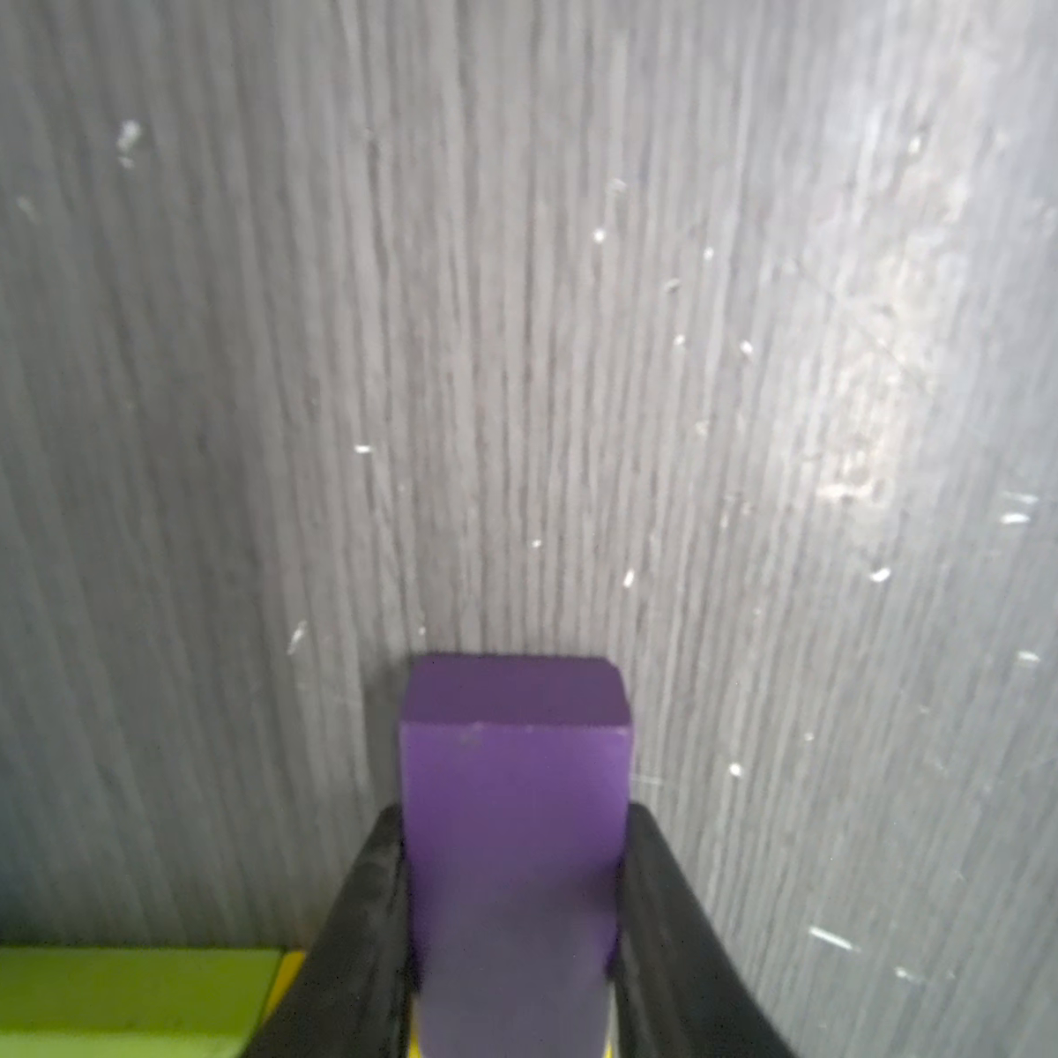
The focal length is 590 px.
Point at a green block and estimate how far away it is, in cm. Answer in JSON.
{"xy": [39, 1001], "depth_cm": 10.6}
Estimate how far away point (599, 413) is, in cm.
7.3
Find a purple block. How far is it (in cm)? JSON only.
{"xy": [515, 729], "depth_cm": 7.4}
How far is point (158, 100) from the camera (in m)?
0.062
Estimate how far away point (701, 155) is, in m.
0.063
